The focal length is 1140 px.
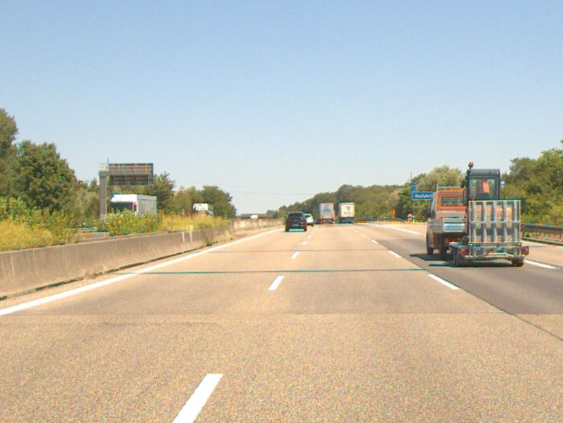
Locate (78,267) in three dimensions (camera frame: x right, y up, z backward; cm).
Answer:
(-482, -126, -2765)

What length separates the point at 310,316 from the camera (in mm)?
17129

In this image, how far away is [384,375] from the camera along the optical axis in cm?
1091

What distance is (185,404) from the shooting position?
935 centimetres

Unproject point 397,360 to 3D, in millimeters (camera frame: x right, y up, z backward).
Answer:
(1221, -1498, -11980)

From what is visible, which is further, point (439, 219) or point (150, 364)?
point (439, 219)

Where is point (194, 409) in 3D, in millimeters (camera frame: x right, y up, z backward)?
(-685, -1495, -9139)

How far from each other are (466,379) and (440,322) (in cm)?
538

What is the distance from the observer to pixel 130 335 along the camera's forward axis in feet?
48.2

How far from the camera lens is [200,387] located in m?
10.3

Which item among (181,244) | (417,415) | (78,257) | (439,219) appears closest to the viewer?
(417,415)

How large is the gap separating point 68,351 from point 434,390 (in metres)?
4.80

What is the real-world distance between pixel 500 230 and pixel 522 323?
15.7 meters

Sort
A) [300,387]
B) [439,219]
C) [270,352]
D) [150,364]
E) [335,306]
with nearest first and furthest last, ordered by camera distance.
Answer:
[300,387] → [150,364] → [270,352] → [335,306] → [439,219]

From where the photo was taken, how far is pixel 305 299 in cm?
2063

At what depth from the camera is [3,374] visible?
37.4 ft

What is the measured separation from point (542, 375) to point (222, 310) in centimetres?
799

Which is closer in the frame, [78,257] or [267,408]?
[267,408]

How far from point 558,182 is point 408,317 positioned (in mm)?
63847

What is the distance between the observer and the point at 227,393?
990 cm

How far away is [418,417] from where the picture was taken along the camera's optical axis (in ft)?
28.7

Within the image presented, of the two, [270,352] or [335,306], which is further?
[335,306]

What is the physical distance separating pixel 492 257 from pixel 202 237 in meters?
26.4
